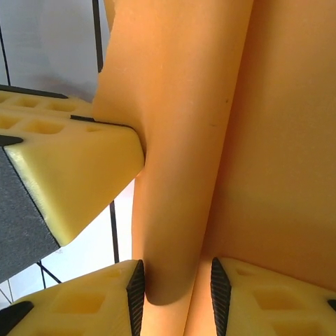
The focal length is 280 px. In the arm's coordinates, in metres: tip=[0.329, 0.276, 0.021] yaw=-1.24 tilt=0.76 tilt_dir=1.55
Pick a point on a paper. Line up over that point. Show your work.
Paper: at (299, 140)
Going straight down, the gripper lands at: (178, 273)
Error right in the picture ~ 0.034 m
Error up in the picture ~ 0.046 m
Picture right, in the arm's axes = (cos(yaw), sin(yaw)) = (cos(-1.24), sin(-1.24)) = (0.325, -0.946)
Picture up, in the arm's axes = (-sin(yaw), cos(yaw)) = (0.946, 0.325)
Move = error right * picture right + error up * picture up = 0.034 * (0.325, -0.946) + 0.046 * (0.946, 0.325) = (0.055, -0.017) m
New position = tip + move = (0.329, 0.276) + (0.055, -0.017) = (0.384, 0.259) m
Distance to move = sqrt(0.055**2 + (-0.017)**2) = 0.058 m
Lined up before moving (within 0.02 m)? 0.058 >= 0.02, so no
